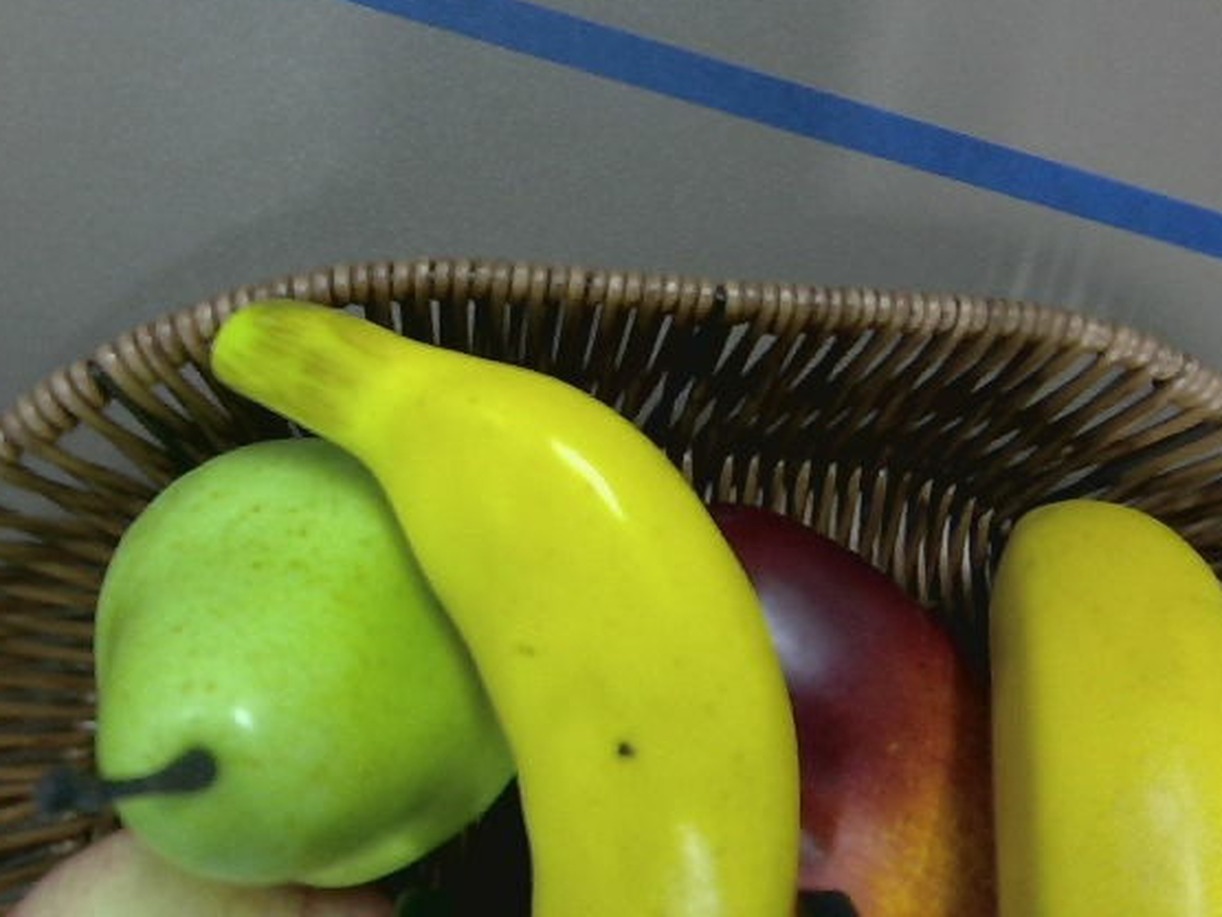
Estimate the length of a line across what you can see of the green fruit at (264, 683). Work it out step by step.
Actual size: about 4.7 cm
Opposite edges: (100, 766), (434, 599)
Apparent size = sqrt((434 - 100)^2 + (766 - 599)^2) = 373 px
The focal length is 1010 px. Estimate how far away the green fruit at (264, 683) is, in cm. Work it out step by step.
Distance = focal length * actual size / apparent size = 1010 * 4.7 / 373 = 12.7 cm
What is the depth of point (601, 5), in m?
0.21
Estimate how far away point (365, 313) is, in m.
0.17
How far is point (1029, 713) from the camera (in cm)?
14.7
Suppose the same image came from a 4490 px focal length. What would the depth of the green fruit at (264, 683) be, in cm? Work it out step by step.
Distance = focal length * actual size / apparent size = 4490 * 4.7 / 373 = 56.6 cm
